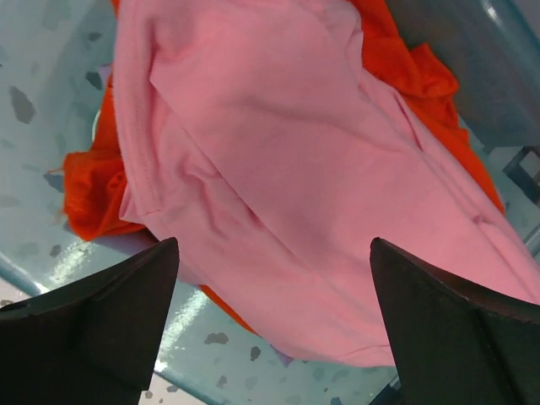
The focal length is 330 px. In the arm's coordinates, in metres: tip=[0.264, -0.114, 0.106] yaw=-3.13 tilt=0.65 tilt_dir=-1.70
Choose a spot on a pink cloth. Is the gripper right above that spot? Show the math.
Pink cloth: pixel (272, 156)
Where the gripper would land: (267, 226)
Gap right in the image ≈ 0.002 m
Gap up in the image ≈ 0.038 m
Image right, in the arm's axes = (cos(yaw), sin(yaw)) = (cos(-3.13), sin(-3.13)) = (-1.000, -0.012)
Image up, in the arm's axes = (-sin(yaw), cos(yaw)) = (0.012, -1.000)
Move = gap right × image right + gap up × image up = 0.002 × (-1.000, -0.012) + 0.038 × (0.012, -1.000) = (-0.002, -0.038) m
New position = tip + move = (0.264, -0.114) + (-0.002, -0.038) = (0.262, -0.152) m
Distance to move = √((-0.002)² + (-0.038)²) = 0.038 m
Lined up (within 0.02 m)? 0.038 ≥ 0.02, so no
